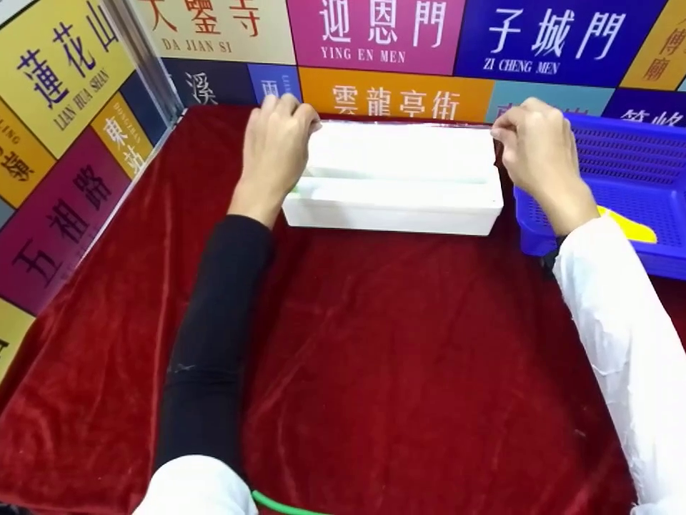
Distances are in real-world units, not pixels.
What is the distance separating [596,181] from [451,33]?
1.204ft

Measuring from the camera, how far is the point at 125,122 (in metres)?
0.765

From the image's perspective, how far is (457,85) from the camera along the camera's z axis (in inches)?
28.55

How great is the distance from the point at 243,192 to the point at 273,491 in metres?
0.338

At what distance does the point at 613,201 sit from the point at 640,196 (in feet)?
0.165

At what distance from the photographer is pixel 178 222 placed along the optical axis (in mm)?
661

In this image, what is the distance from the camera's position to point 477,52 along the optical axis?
0.666 meters

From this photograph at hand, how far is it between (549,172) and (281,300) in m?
0.390

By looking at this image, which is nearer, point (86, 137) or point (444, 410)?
point (444, 410)

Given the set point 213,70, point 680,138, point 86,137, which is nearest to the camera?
point 680,138

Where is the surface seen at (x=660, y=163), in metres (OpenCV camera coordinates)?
(0.545, -0.162, 0.602)

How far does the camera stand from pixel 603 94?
2.235 ft

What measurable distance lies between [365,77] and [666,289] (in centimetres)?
64.0

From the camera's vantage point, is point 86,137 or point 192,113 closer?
point 86,137

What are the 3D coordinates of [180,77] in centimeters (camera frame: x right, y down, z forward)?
(-33.4, -37.1, 82.0)

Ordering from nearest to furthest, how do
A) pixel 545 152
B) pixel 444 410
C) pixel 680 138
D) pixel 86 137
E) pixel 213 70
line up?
1. pixel 545 152
2. pixel 444 410
3. pixel 680 138
4. pixel 86 137
5. pixel 213 70

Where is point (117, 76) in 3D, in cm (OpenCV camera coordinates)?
(-40.9, -33.1, 73.4)

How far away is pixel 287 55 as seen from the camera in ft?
2.430

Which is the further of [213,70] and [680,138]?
[213,70]

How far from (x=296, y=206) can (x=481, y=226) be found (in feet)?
0.951

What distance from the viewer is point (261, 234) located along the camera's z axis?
0.436 meters

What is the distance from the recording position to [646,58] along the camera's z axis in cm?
61.6

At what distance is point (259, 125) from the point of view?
45.5 cm
